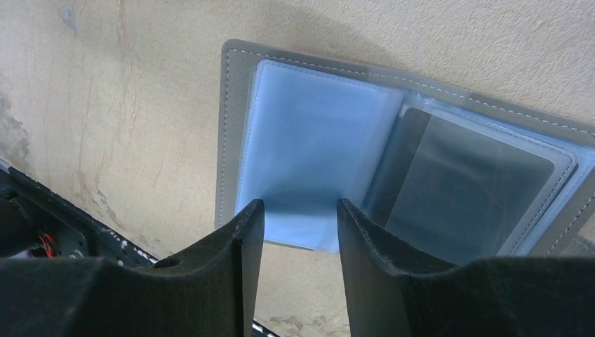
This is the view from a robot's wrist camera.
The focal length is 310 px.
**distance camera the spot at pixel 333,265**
approximately 18.7 cm

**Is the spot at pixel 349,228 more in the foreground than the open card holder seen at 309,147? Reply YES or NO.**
YES

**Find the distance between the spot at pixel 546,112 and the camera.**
approximately 11.3 cm

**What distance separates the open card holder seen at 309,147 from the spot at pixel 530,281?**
approximately 11.1 cm

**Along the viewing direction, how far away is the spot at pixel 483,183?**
approximately 13.1 cm

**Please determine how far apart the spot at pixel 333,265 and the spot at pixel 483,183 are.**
approximately 9.7 cm

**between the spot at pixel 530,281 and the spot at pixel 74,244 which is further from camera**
the spot at pixel 74,244

